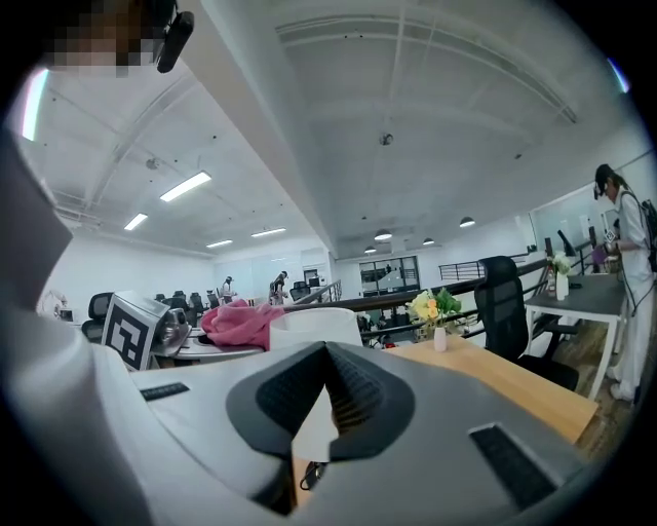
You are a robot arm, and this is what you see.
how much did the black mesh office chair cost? can't tell from a photo
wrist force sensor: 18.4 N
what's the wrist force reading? The wrist force sensor reads 18.4 N.
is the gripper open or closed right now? The jaws are open at the near end, but their tips look like they meet or nearly meet, so I can't say for sure.
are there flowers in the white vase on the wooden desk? Yes, there are flowers in it.
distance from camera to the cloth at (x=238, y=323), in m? 0.17
